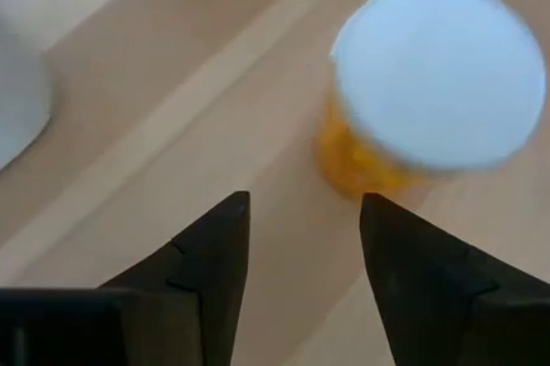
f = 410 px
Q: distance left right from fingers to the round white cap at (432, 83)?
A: Right: 2.5 cm.
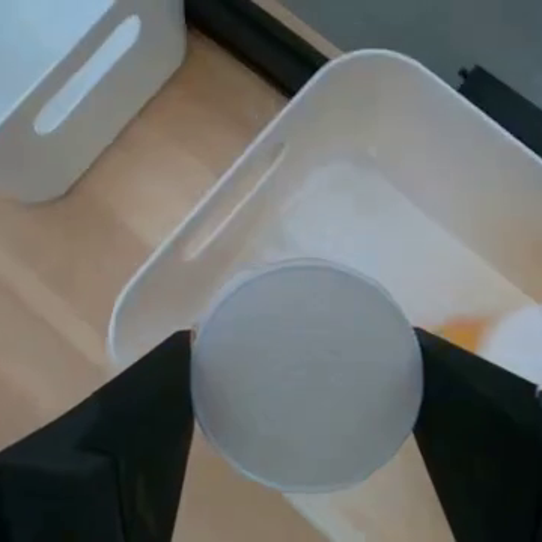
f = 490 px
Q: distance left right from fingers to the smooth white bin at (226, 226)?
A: Left: 2.1 cm.
